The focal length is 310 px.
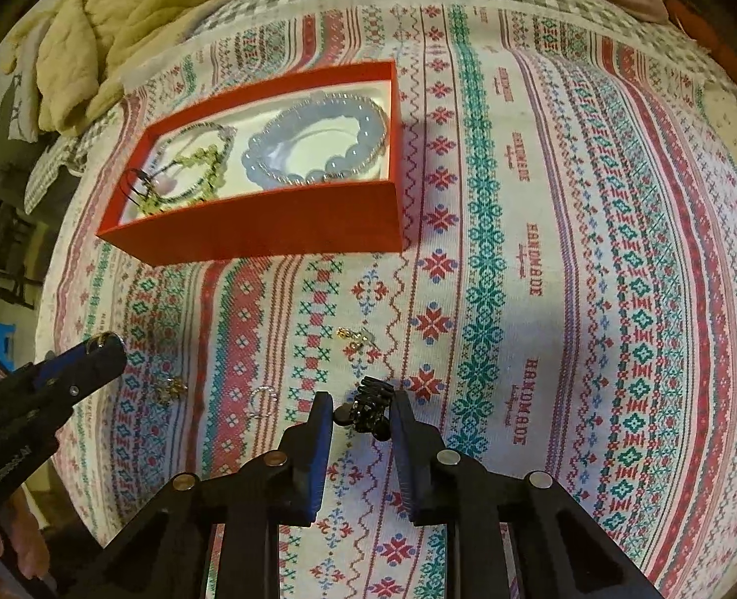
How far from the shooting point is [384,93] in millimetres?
140

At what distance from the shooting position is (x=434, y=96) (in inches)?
7.21

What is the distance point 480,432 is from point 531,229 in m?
0.107

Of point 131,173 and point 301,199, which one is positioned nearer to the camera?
point 301,199

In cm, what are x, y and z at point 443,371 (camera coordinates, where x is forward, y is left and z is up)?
(13.6, -3.5, -3.3)

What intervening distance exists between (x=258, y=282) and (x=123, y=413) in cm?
14.6

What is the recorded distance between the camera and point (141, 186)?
0.157m

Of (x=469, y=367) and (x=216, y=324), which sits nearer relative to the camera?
(x=469, y=367)

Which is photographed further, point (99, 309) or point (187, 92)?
point (187, 92)

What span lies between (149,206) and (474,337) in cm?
20.1

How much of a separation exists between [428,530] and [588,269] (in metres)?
0.154

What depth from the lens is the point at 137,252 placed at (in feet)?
0.522

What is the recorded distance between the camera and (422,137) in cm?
17.8

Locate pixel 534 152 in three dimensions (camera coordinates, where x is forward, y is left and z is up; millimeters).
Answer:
(156, -104, 94)

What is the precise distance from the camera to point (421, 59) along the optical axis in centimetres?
19.1

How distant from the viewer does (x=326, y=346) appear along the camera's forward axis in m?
0.150

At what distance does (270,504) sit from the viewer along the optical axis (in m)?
0.058

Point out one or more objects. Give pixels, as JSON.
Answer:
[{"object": "black hair clip", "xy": [368, 410]}]
